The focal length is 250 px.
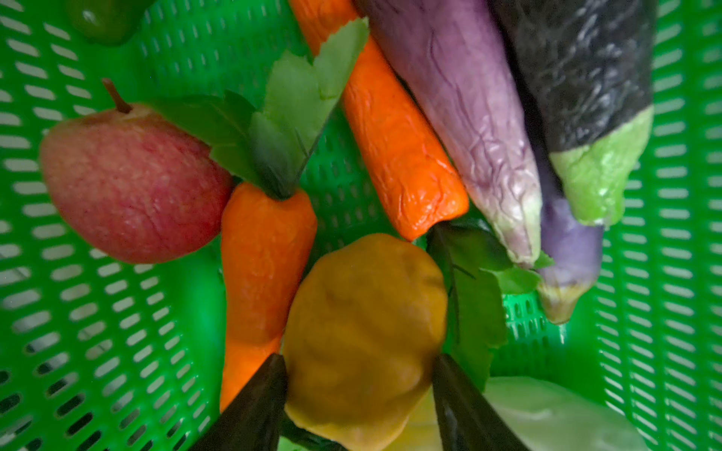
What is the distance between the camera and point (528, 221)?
90mm

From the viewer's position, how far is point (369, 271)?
9.0 cm

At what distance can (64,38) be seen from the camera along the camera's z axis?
0.323 ft

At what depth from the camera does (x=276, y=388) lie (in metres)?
0.082

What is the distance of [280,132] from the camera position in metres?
0.092

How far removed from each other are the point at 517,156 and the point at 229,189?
102 millimetres

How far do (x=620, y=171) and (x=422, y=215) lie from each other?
0.190 ft

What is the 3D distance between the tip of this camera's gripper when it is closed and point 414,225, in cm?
5.5

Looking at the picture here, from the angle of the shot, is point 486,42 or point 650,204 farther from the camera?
point 650,204

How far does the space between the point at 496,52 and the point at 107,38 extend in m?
0.149

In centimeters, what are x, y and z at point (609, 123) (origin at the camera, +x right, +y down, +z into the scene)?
(6.7, -2.6, 6.8)

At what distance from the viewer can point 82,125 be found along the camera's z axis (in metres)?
0.072

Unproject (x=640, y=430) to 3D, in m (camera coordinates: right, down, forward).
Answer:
(0.134, 0.092, 0.120)

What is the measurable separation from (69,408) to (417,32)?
164mm

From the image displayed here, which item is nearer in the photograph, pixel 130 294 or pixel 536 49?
pixel 536 49

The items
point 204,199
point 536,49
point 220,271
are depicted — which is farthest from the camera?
point 220,271

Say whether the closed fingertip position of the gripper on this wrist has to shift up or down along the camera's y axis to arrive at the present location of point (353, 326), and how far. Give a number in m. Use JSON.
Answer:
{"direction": "up", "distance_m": 0.019}

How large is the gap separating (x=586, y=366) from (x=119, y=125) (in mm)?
224

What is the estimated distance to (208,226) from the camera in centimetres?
9.4

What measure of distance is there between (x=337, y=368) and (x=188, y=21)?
0.148 metres

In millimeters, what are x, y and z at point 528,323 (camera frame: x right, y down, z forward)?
(93, 51, 139)

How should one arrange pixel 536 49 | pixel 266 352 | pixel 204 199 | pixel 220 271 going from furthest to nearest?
pixel 220 271 → pixel 266 352 → pixel 204 199 → pixel 536 49

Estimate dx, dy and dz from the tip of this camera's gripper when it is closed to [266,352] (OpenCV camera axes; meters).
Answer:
(-0.040, 0.001, 0.014)

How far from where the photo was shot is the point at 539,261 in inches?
4.12

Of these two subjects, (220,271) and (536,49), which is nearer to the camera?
(536,49)

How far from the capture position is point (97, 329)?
0.096 meters

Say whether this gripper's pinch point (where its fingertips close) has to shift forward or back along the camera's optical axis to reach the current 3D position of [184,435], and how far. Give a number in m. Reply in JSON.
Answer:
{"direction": "forward", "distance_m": 0.023}
